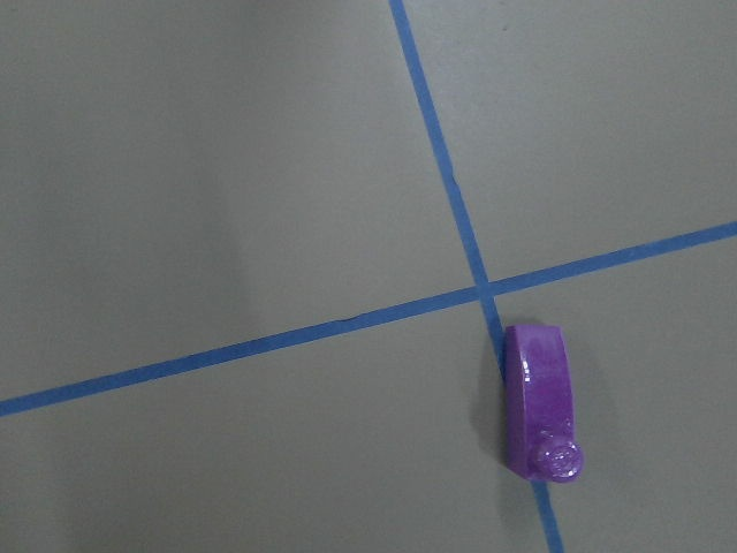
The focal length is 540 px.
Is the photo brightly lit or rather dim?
Rather dim
Checking: how far is the surface at x=158, y=63 from my camera right now? Use inches.
The camera is 15.4 in from the surface at x=158, y=63.
how about the purple block at pixel x=536, y=393, is it farther than 20 in from the camera
(Y/N)
N
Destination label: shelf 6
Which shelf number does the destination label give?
The label gives shelf 6.
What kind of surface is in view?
A plain, flat grey surface with crossing lines
Depth reading at the surface at x=261, y=379? Use inches.
It's about 14.2 in away.
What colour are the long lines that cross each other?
Blue
